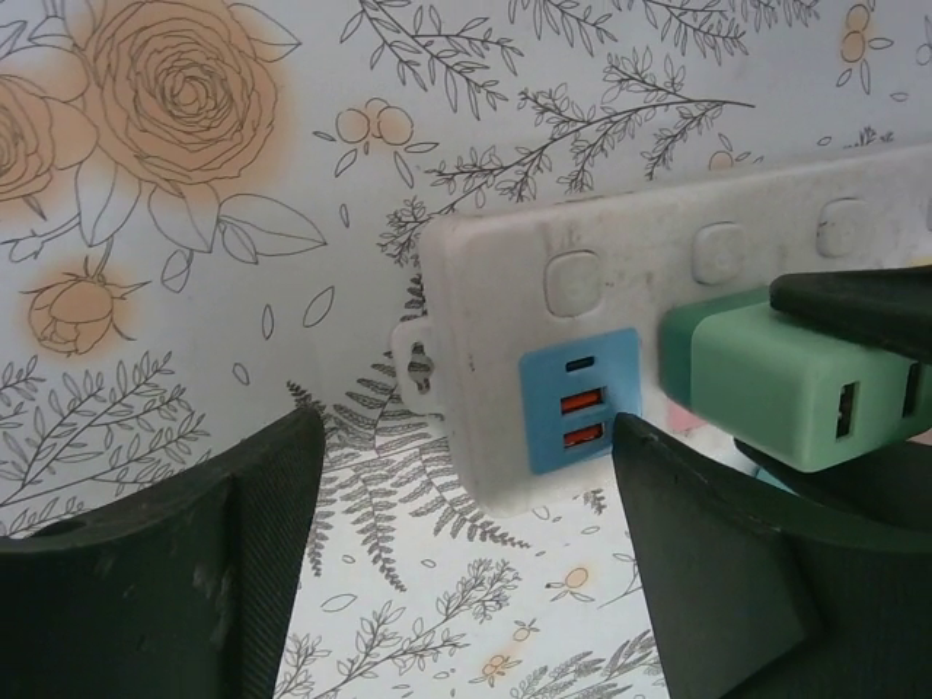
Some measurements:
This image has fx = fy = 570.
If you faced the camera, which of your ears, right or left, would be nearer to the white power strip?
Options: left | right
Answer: left
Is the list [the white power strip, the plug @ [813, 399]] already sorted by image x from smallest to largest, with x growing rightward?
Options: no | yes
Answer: yes
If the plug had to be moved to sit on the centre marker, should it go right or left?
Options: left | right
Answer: left
